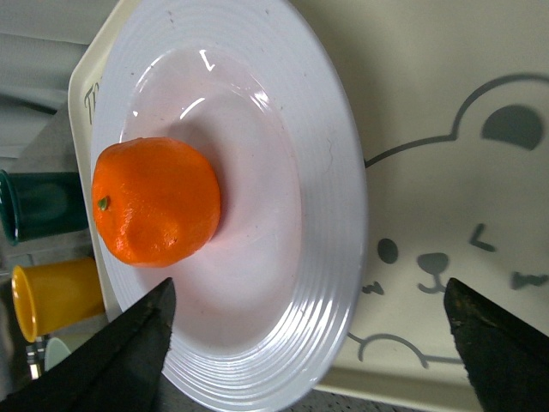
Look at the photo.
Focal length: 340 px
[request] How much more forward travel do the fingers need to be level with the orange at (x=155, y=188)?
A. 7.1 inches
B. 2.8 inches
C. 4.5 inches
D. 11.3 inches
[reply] B
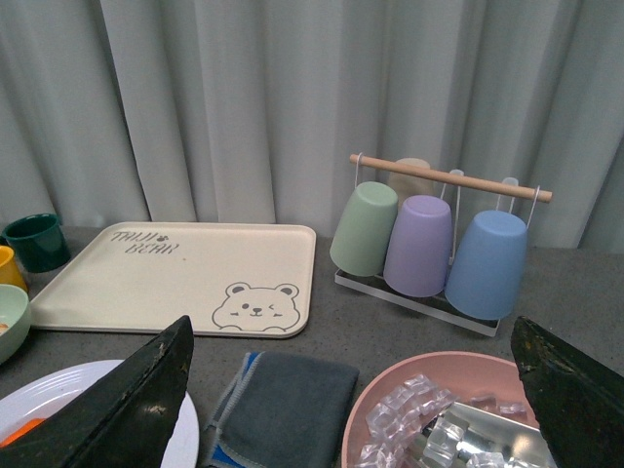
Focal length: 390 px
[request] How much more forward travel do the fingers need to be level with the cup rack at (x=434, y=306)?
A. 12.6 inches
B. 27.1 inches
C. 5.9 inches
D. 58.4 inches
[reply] A
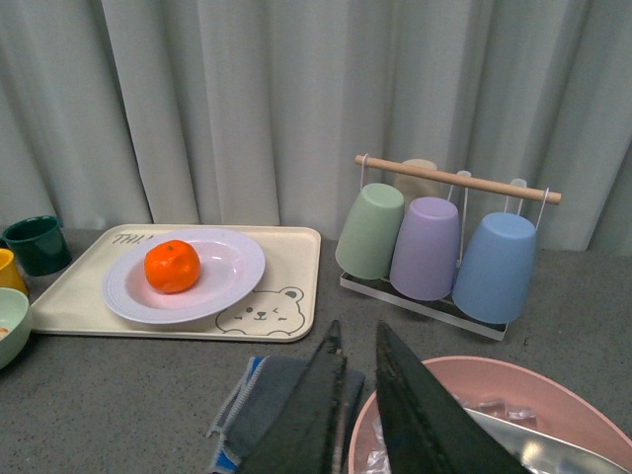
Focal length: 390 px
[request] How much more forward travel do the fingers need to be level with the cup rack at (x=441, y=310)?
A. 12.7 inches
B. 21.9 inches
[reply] A
